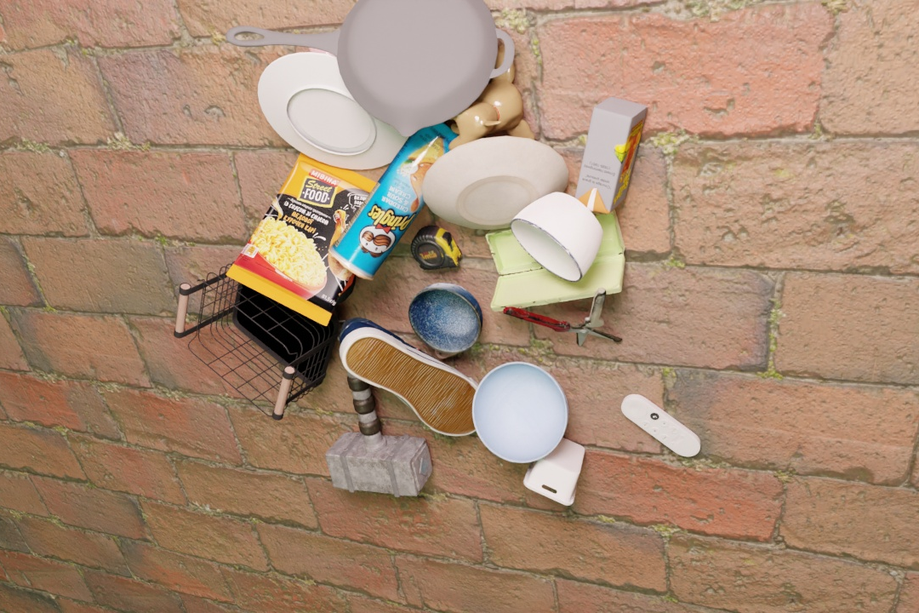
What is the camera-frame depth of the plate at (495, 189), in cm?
100.1
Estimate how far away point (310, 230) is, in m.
1.098
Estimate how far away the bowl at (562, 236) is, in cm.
98.2
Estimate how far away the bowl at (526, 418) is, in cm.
119.7
